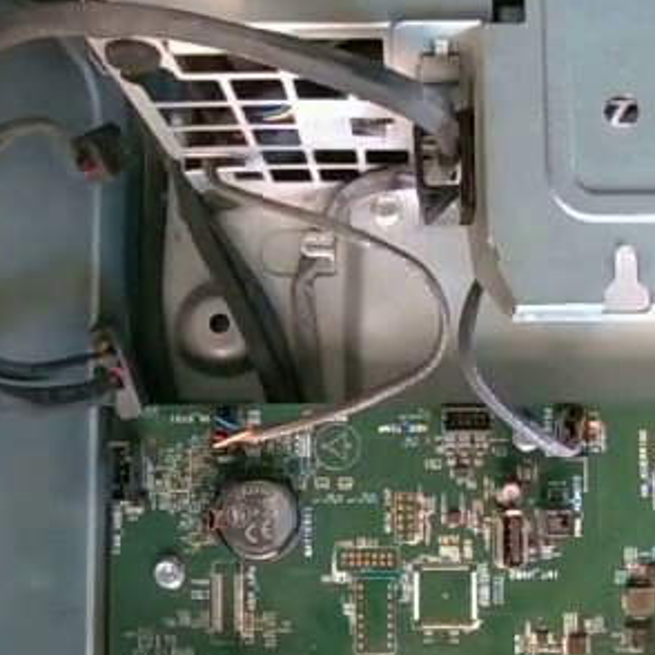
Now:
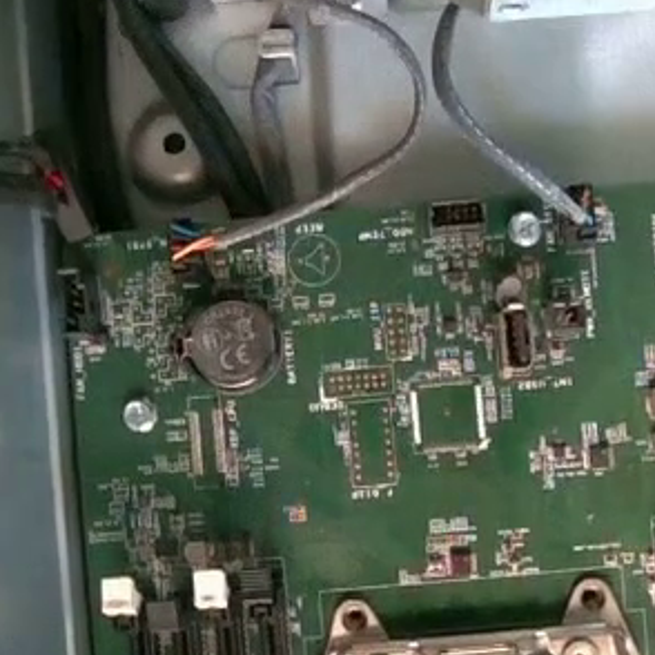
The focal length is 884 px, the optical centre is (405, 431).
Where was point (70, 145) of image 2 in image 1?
[127, 322]
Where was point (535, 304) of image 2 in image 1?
[531, 503]
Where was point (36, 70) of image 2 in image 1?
[105, 257]
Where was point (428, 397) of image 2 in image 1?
[429, 579]
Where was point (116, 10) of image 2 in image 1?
[178, 198]
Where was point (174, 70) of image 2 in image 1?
[225, 259]
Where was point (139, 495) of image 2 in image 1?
[161, 645]
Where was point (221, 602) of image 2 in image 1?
out of view
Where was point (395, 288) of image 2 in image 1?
[407, 478]
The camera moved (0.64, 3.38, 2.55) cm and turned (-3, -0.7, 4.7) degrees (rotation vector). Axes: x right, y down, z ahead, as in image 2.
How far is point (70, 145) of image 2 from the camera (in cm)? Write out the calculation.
Match in image 1: (127, 322)
Lens distortion: small
Corrected for the turn = (127, 322) rotated by (3, 0.7, -4.7) degrees = (127, 298)
Shift in y = 298 - 145 = 153 px
Pixels from centre = 298 - 431 = -133 px
Depth = (focal length · move down - pixels from centre · move ahead) / shift = (884 · 3.38 - (-133) · 2.55) / 153 = (2987.92 - (-339.15)) / 153 = 3327.07 / 153 = 21.7 cm
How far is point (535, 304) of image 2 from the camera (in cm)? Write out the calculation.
Match in image 1: (531, 503)
Lens distortion: small
Corrected for the turn = (531, 503) rotated by (3, 0.7, -4.7) degrees = (545, 446)
Shift in y = 446 - 304 = 142 px
Pixels from centre = 446 - 431 = 15 px
Depth = (focal length · move down - pixels from centre · move ahead) / shift = (884 · 3.38 - 15 · 2.55) / 142 = (2987.92 - 38.25) / 142 = 2949.67 / 142 = 20.8 cm
